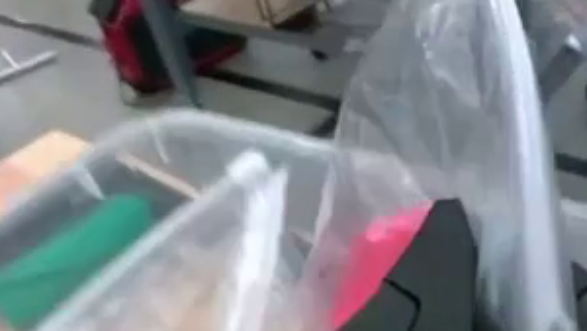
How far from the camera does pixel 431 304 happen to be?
0.220 ft

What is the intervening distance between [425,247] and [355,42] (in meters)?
1.346

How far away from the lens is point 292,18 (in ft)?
5.402

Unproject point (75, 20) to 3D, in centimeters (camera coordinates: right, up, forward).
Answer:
(-103.6, 71.0, 325.9)

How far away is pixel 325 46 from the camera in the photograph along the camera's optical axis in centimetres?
150.6

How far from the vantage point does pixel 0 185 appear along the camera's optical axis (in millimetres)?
585

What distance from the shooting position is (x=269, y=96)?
2.124 metres

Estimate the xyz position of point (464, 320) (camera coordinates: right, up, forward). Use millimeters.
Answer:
(18, -16, 64)

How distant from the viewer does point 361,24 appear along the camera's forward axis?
4.809 ft

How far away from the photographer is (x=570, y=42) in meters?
1.214

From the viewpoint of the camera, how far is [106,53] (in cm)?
285.9
